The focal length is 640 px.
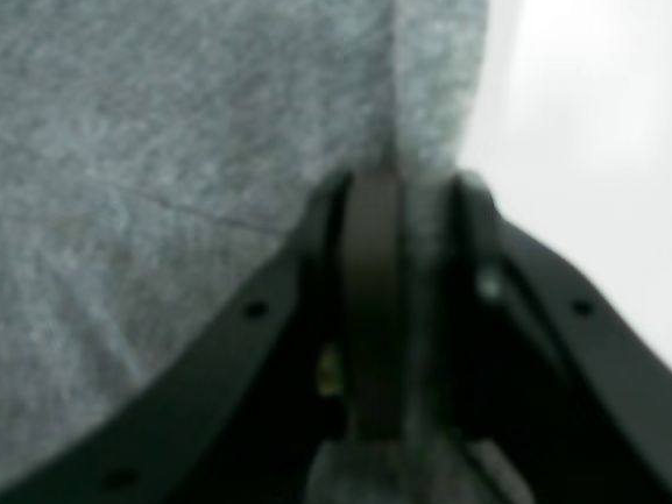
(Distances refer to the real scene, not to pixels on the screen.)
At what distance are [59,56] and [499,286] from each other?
0.112 m

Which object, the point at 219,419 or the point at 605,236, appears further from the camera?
the point at 605,236

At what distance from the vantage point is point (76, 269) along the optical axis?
14.1cm

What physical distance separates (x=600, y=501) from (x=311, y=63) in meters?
0.093

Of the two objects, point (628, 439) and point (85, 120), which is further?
point (85, 120)

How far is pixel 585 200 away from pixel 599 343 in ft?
0.229

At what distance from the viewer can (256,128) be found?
129 millimetres

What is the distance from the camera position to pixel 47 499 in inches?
2.32

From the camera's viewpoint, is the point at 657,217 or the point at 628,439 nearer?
the point at 628,439

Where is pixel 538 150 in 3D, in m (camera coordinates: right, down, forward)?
(0.046, -0.023, 0.139)

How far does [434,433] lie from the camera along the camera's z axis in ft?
0.333

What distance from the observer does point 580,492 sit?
0.232 ft

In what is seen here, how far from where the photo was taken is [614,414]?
0.201 ft

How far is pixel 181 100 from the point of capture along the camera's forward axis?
0.445 ft

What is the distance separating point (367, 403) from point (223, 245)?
51mm

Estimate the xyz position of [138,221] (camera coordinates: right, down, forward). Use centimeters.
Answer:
(-3.9, -0.6, 13.6)

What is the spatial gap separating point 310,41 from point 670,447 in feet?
0.322

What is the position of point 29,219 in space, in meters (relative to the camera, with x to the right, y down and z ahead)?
(-0.064, -0.007, 0.145)

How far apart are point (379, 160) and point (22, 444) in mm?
97

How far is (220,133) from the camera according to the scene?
0.433 ft

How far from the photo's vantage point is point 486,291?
0.085 metres
